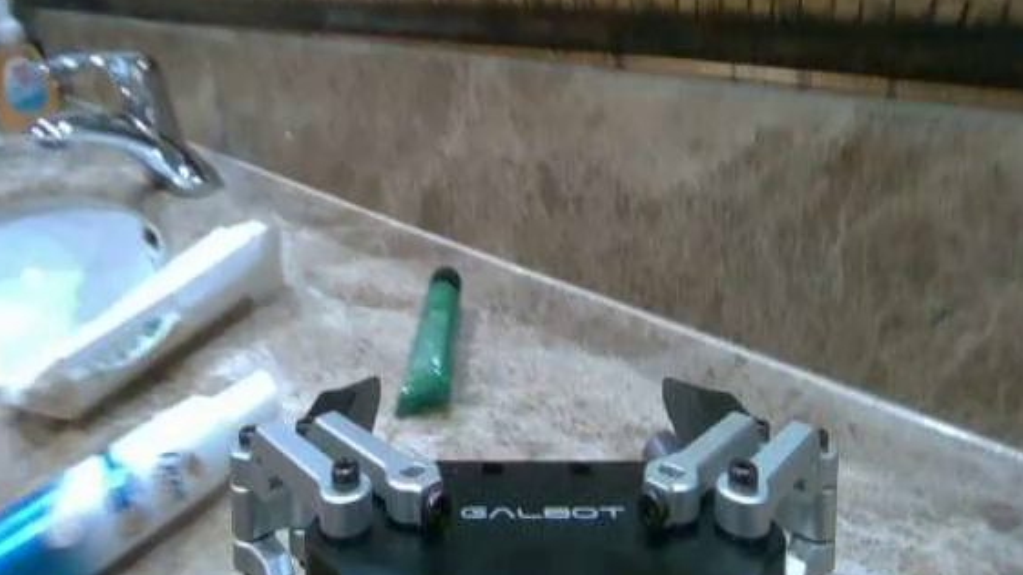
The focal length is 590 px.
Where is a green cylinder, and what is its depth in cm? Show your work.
Pixel: (433, 340)
Opposite edges: (420, 412), (455, 269)
Span in pixels = √((455 - 420)² + (412 - 269)²) = 147 px
Real span ≈ 9.2 cm
Distance = focal length · real span / span in pixels = 590 · 9.2 / 147 = 36.9 cm
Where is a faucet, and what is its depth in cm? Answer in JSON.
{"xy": [123, 117], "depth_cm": 66.9}
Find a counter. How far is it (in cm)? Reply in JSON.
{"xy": [923, 521], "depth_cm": 26.9}
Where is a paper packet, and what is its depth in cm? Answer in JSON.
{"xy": [150, 320], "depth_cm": 38.2}
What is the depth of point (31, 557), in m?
0.249
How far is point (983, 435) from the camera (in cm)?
29.9
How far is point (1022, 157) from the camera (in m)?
0.268
